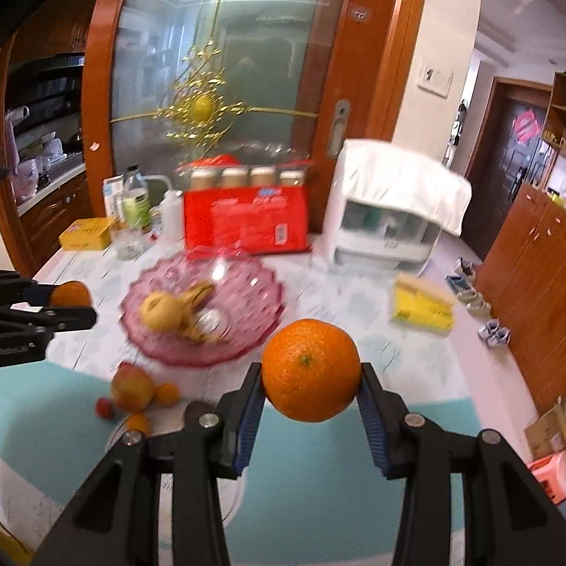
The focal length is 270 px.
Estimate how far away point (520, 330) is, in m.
1.483
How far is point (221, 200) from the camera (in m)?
0.509
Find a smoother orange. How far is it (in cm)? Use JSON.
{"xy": [311, 371], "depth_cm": 9.9}
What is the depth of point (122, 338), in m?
0.385
